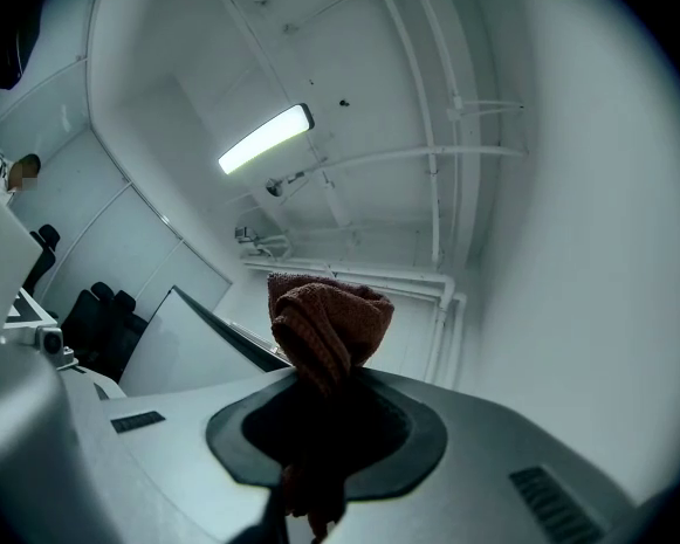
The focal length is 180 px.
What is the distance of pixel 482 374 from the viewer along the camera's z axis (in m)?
1.160

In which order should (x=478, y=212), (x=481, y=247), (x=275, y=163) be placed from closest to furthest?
(x=478, y=212) < (x=481, y=247) < (x=275, y=163)

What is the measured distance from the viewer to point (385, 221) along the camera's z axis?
2348 millimetres

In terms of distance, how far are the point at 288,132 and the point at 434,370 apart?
230.6 cm

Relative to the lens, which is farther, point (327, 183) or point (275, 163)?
point (275, 163)

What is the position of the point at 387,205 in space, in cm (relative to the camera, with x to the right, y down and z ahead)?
(60.8, -84.2, 214.2)

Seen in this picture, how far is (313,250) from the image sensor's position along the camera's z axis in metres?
3.131

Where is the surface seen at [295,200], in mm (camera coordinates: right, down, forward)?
(-692, -1137, 2649)

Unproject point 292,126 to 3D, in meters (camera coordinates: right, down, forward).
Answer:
(-0.318, -1.018, 1.019)

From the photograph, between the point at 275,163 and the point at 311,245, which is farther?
the point at 311,245

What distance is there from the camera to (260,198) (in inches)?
112.46

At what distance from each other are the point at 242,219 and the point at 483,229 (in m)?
3.813

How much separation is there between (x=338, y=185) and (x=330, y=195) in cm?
17.6

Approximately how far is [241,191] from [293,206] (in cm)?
112.9

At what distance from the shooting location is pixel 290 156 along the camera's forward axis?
2021mm

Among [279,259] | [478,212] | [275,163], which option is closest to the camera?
[478,212]

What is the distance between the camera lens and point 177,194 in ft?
6.708

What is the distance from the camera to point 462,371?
1.362 m

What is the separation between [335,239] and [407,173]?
1578 mm

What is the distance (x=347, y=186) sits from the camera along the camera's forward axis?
7.030 feet

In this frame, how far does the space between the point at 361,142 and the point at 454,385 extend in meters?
2.578

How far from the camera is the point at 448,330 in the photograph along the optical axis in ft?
5.257

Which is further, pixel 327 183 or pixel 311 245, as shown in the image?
pixel 311 245
